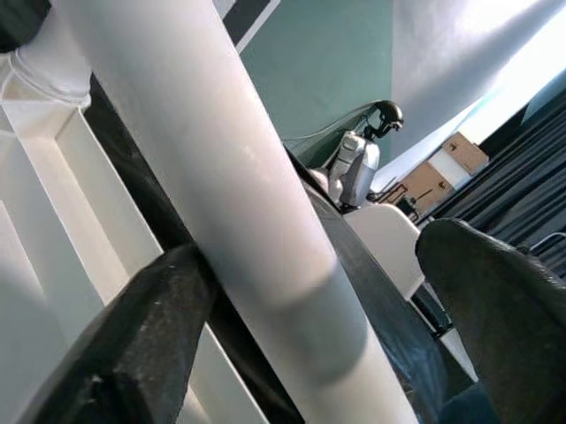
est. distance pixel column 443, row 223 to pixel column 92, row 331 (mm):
86
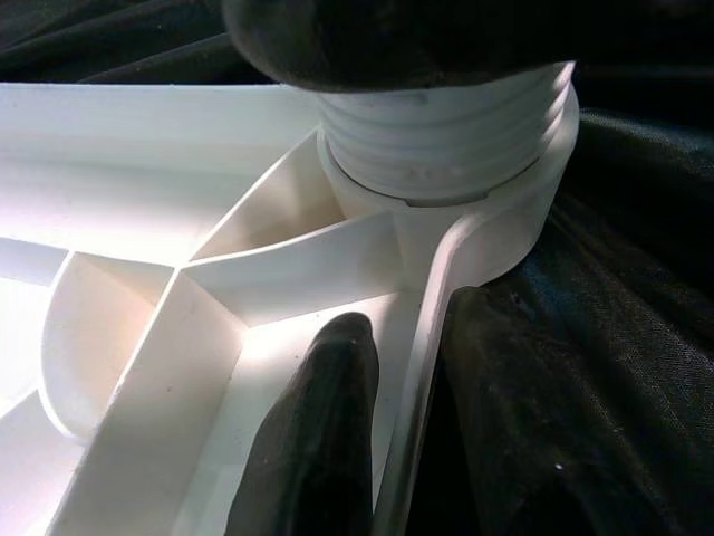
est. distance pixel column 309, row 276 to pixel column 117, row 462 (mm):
63
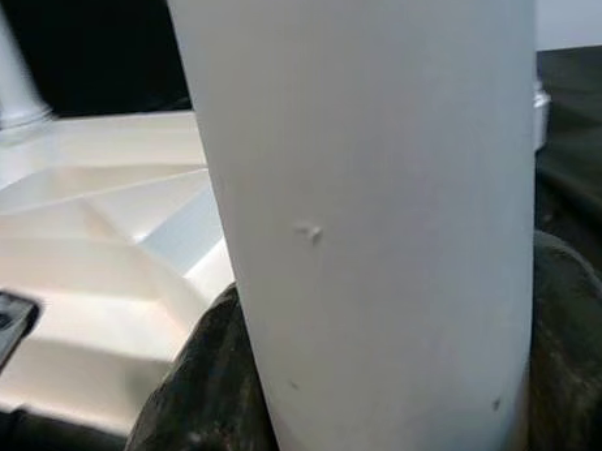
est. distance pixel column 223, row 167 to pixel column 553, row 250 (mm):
46
